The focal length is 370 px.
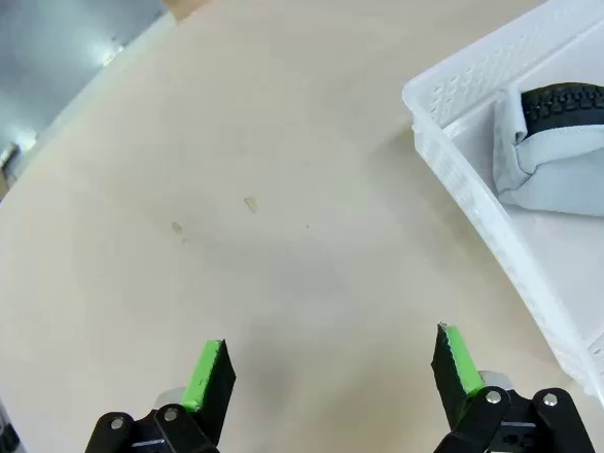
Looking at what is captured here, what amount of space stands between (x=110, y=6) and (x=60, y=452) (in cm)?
183.8

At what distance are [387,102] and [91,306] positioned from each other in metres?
0.29

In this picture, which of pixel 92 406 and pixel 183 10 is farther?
pixel 183 10

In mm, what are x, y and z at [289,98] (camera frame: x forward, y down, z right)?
(268, -96, -9)

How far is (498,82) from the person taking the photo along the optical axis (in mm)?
220

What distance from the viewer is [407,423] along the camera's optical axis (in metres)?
0.22

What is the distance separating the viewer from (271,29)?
0.28 m

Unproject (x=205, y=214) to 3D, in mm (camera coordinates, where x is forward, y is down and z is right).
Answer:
(268, -9, -71)

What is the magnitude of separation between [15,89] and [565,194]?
2046 mm

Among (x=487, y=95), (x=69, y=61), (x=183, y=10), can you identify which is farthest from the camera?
(x=69, y=61)

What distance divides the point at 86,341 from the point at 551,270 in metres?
0.37

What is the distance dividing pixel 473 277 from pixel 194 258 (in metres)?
0.20

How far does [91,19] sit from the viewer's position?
1379mm

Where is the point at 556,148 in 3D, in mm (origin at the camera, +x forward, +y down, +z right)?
(188, -48, 156)

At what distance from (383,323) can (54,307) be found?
288mm

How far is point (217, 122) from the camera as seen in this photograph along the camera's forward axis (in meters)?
0.28

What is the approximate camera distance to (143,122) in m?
0.29

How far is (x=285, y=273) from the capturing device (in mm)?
251

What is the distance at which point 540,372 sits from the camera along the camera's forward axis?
0.677 ft

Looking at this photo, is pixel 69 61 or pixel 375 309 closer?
pixel 375 309

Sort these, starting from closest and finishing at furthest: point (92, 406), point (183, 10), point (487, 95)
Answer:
point (487, 95)
point (92, 406)
point (183, 10)

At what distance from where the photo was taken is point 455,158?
0.550ft
